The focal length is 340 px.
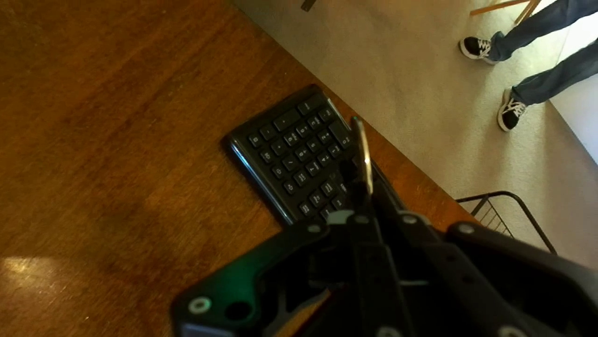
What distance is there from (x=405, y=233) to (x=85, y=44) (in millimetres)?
331

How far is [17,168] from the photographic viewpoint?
268 mm

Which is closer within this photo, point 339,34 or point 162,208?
point 162,208

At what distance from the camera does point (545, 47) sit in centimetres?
223.9

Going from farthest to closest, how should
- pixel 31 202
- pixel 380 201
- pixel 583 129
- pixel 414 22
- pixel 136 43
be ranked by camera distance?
1. pixel 583 129
2. pixel 414 22
3. pixel 136 43
4. pixel 31 202
5. pixel 380 201

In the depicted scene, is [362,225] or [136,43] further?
[136,43]

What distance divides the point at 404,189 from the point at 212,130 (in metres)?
0.25

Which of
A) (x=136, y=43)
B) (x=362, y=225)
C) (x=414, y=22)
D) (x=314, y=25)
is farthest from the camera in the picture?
(x=414, y=22)

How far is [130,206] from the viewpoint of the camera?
0.971 feet

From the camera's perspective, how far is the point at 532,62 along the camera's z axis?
6.946 ft

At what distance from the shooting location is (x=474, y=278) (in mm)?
89

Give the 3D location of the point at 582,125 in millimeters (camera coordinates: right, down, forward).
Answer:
(1713, -268, 2092)

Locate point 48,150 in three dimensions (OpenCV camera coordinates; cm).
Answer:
(-20.6, -1.5, 28.0)

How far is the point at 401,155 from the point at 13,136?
1.316 ft

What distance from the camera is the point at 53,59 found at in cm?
29.8

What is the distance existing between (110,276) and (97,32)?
220mm

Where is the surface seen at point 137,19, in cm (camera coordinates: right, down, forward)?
(-16.2, -14.9, 33.9)

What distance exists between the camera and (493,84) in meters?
1.89

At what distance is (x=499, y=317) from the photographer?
0.07 metres

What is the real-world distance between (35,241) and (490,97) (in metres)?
2.06

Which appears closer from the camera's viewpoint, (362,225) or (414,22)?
(362,225)

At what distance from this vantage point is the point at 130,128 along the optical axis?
311 mm

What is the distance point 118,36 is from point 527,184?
2031 mm
